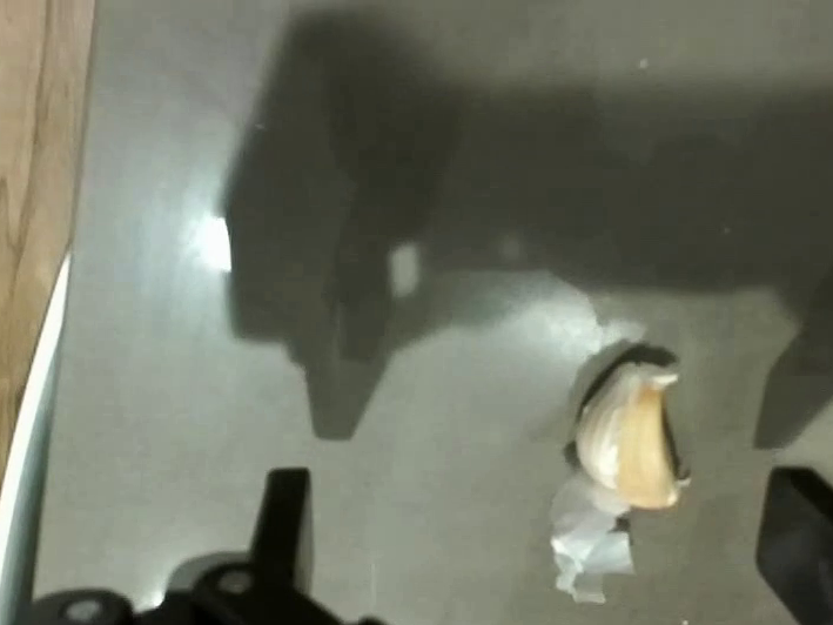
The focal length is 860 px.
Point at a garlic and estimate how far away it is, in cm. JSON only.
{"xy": [625, 454], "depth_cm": 16.8}
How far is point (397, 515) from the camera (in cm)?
19.3
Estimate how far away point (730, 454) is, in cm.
18.3
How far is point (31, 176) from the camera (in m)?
1.11
